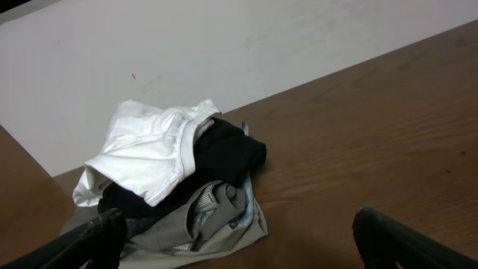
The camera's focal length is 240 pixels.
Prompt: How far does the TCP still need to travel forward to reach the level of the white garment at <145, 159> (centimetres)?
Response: 16.7 centimetres

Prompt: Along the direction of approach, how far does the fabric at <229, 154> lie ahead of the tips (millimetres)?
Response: 197 millimetres

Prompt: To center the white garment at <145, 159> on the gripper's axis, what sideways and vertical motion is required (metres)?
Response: 0.109 metres left, 0.076 metres down

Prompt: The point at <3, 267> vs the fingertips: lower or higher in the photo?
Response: lower

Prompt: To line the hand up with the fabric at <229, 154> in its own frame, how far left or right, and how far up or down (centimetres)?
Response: 1.4 centimetres left, 8.7 centimetres down

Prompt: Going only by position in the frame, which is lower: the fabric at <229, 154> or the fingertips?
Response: the fingertips

